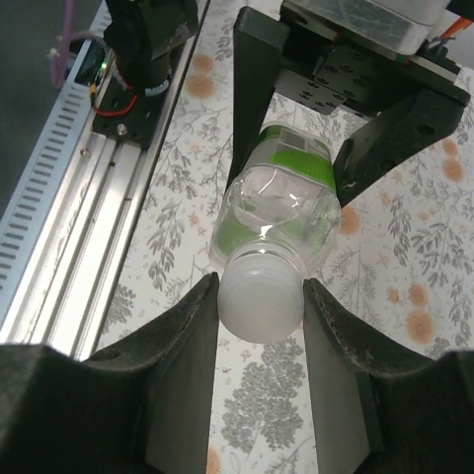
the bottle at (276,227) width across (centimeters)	5.3
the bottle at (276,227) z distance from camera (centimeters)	16.7
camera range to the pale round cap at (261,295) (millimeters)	143
